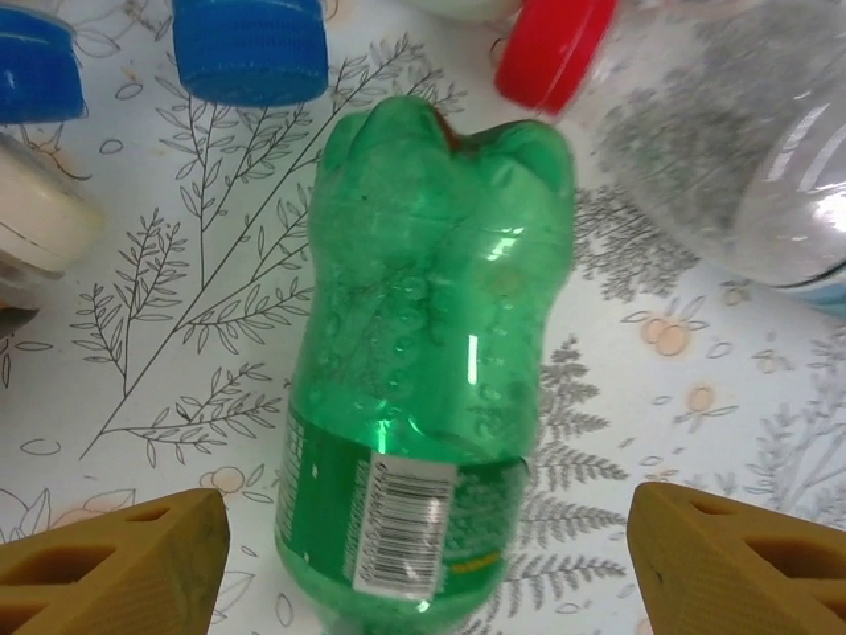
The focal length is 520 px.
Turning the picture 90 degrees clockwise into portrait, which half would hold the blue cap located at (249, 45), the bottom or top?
top
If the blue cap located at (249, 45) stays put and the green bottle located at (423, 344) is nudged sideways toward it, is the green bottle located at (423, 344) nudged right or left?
left
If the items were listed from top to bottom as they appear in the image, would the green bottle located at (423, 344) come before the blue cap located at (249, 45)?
no
